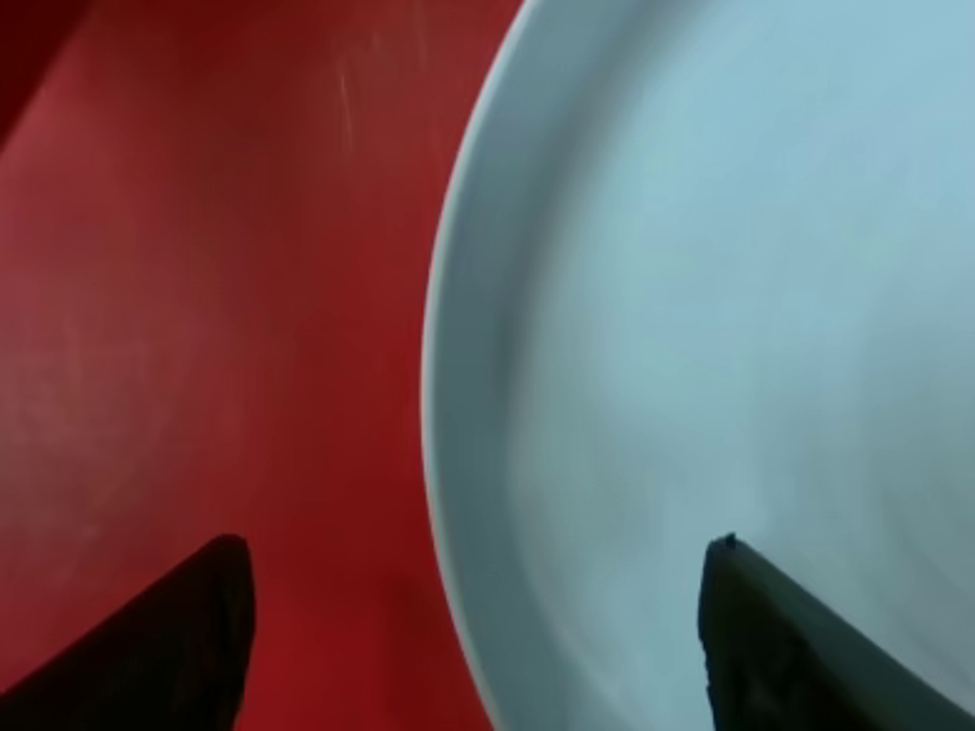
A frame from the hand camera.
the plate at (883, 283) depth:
111 millimeters
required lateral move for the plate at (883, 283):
Right
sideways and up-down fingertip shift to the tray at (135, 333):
Left by 56 millimeters, up by 8 millimeters
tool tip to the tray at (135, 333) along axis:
44 millimeters
